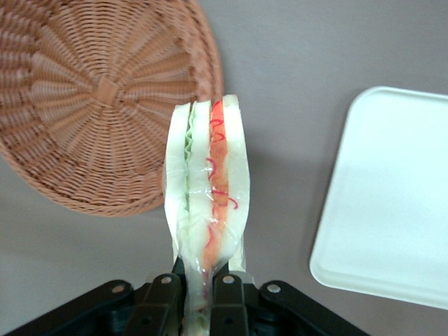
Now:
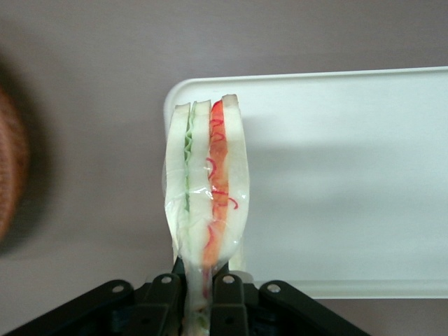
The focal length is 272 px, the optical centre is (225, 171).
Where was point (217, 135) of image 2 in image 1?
moved
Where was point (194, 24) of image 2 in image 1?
[400, 38]
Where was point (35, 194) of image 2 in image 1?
hidden
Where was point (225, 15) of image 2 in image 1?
[433, 34]
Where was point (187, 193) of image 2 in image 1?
moved
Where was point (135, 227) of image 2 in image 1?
[279, 209]
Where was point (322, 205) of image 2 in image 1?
out of view
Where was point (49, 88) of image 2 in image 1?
[244, 68]
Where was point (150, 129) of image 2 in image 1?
[325, 124]
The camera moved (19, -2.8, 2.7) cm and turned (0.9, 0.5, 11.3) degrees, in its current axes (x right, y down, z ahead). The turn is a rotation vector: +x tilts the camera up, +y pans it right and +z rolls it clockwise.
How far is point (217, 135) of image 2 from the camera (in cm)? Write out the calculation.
Same point in image 1: it moved, so can't triangulate
Estimated depth ≈ 18.2 cm
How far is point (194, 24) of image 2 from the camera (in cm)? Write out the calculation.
Same point in image 1: (400, 38)
Lens distortion: small
With the camera's turn undone = (400, 38) rotated by (-0.9, -0.5, -11.3) degrees = (367, 13)
Disparity in x = 367 - 194 = 173 px
Pixels from centre = 367 - 225 = 142 px
Depth = (focal length · move right - pixels from centre · move ahead) / disparity = (272 · 19 - 142 · 2.7) / 173 = (5168 - 383.4) / 173 = 4784.6 / 173 = 27.7 cm
